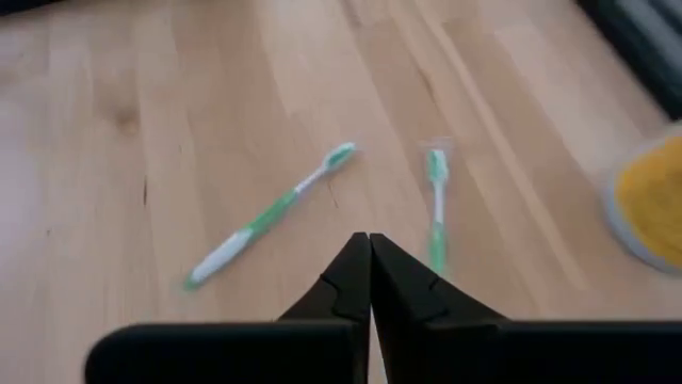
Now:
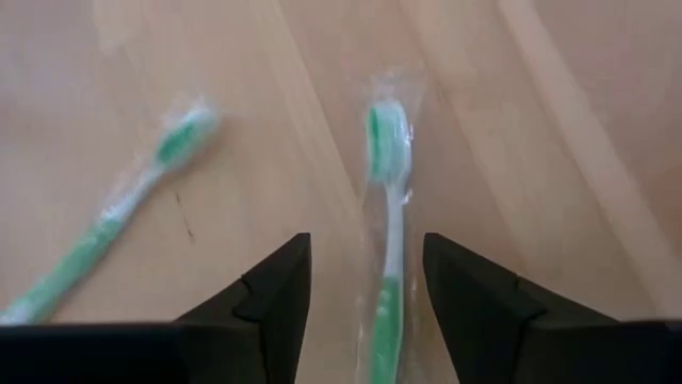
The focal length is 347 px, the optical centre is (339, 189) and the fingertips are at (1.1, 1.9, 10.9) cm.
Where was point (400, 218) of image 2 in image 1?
[441, 195]
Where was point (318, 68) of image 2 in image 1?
[403, 132]
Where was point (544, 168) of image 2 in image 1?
[503, 186]
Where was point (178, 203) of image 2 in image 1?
[329, 189]
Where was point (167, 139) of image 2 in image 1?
[334, 154]
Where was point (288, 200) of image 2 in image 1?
[388, 190]
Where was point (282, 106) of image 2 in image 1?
[386, 147]
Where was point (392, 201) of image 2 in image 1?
[438, 187]
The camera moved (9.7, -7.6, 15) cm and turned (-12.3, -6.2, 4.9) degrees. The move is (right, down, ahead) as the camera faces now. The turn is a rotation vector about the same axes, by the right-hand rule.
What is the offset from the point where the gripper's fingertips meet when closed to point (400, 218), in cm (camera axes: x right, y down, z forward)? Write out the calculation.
In image 1: (441, 195)
Lens distortion: small
Without the rotation = (441, 195) rotated by (12.3, 6.2, -4.9) degrees = (483, 107)
Disparity in y = 107 − 218 = -111 px
Pixels from centre = 107 − 189 = -82 px
Depth = (focal length × move down − pixels from centre × move ahead) ÷ disparity = (347 × (-7.6) − (-82) × 15) ÷ (-111) = (-2637.2 − (-1230)) ÷ (-111) = -1407.2 ÷ (-111) = 12.7 cm
Right of the camera = (x − centre x) × depth ÷ focal length = (400 − 339) × 12.7 ÷ 347 = 2.2 cm
Down from the camera = (y − centre y) × depth ÷ focal length = (218 − 189) × 12.7 ÷ 347 = 1.1 cm
Offset = (right, down, depth) − fingertips = (2.2, 1.1, 12.7) − (1.1, 1.9, 10.9) = (1.1, -0.8, 1.8) cm
Would the fingertips close on that exact spot? no
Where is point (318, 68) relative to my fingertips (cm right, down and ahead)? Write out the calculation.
In image 1: (403, 132)
Lens distortion: small
Without the rotation = (403, 132) rotated by (12.3, 6.2, -4.9) degrees = (439, 41)
Disparity in x = 439 − 318 = 121 px
Pixels from centre = 439 − 339 = 100 px
Depth = (focal length × move right − pixels from centre × move ahead) ÷ disparity = (347 × 9.7 − 100 × 15) ÷ 121 = (3365.9 − 1500) ÷ 121 = 1865.9 ÷ 121 = 15.4 cm
Right of the camera = (x − centre x) × depth ÷ focal length = (318 − 339) × 15.4 ÷ 347 = -0.9 cm
Down from the camera = (y − centre y) × depth ÷ focal length = (68 − 189) × 15.4 ÷ 347 = -5.4 cm
Offset = (right, down, depth) − fingertips = (-0.9, -5.4, 15.4) − (1.1, 1.9, 10.9) = (-2.0, -7.3, 4.5) cm
Would the fingertips close on that exact spot? no
